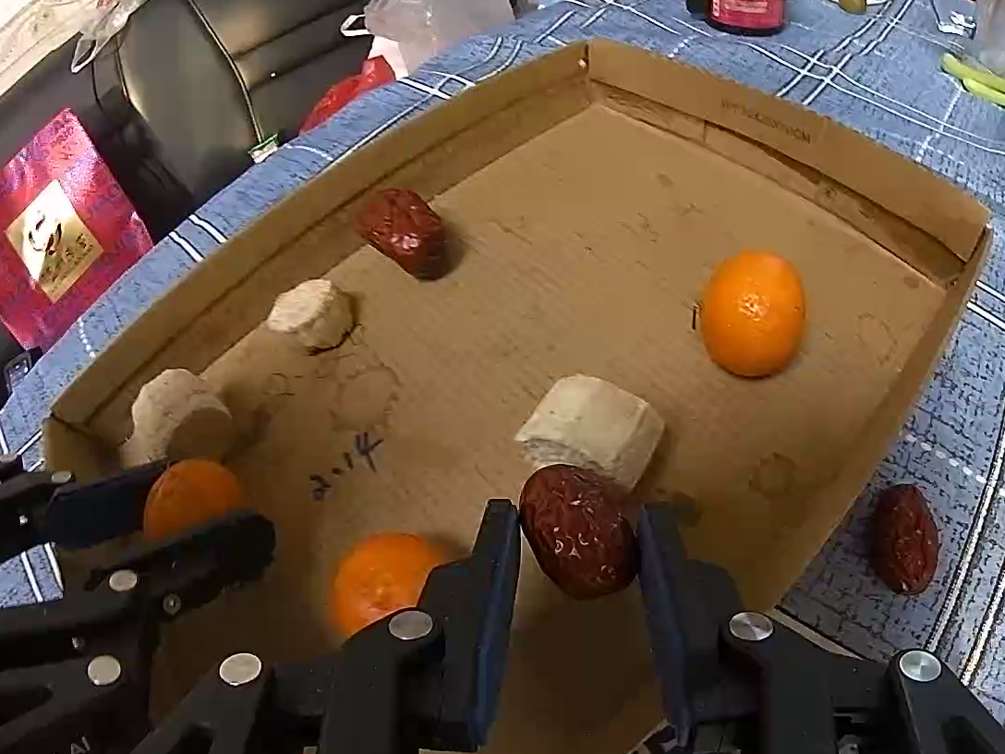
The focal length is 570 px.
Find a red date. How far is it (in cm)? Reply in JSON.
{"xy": [580, 541], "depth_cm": 11.2}
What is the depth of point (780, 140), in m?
0.204
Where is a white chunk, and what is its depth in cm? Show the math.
Position in the image: (594, 426)
Edges: (530, 416), (659, 444)
Apparent span = sqrt((659 - 530)**2 + (444 - 416)**2) = 132 px
Physical span ~ 3.3 cm
Depth = focal length * physical span / apparent span = 570 * 3.3 / 132 = 14.2 cm
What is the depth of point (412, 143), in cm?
22.0
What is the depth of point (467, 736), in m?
0.063
